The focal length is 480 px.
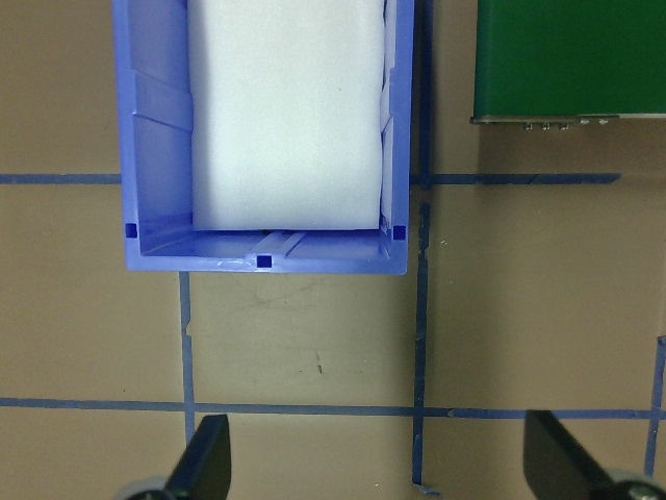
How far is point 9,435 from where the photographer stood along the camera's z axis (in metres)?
0.52

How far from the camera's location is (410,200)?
1.515 ft

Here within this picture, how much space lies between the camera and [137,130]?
0.34 metres

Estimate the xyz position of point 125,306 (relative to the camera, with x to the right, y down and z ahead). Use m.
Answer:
(-0.217, 0.058, 0.493)

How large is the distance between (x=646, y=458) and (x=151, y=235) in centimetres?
52.3

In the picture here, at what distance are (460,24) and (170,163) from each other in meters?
0.28

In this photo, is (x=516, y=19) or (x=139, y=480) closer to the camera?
(x=516, y=19)

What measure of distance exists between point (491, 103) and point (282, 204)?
0.638 ft

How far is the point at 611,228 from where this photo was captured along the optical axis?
0.46 meters

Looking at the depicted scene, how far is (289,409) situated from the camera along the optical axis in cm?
50.1

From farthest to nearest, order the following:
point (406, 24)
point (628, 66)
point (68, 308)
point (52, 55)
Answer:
1. point (68, 308)
2. point (52, 55)
3. point (628, 66)
4. point (406, 24)

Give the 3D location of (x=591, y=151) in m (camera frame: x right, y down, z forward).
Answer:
(0.236, -0.092, 0.447)

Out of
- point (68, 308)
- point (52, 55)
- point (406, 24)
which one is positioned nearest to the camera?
point (406, 24)

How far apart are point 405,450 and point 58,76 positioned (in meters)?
0.51

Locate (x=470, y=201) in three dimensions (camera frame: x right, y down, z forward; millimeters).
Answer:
(128, -47, 459)

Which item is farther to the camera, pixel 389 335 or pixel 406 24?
pixel 389 335

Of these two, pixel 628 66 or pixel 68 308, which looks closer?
pixel 628 66

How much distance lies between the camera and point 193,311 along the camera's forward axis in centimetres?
49.0

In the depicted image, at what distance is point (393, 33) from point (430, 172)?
15.9 cm

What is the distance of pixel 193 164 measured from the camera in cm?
43.2

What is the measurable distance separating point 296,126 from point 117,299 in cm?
25.6

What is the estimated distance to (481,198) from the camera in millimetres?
458

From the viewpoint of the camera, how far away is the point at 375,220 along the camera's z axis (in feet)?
1.42
